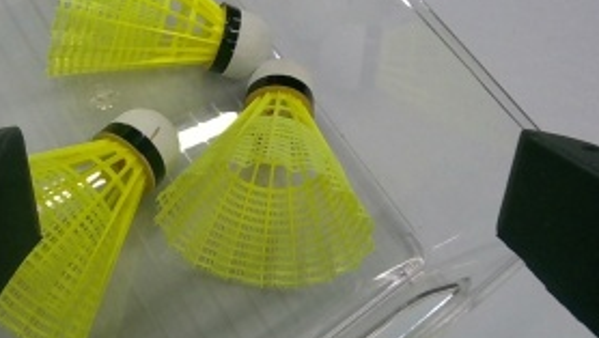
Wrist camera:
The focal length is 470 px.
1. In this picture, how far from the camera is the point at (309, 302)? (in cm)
17.0
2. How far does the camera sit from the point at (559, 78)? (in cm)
25.1
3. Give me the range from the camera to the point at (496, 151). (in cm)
22.1
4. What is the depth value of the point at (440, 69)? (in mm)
233
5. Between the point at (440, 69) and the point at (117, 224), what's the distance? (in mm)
167
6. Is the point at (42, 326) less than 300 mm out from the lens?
yes
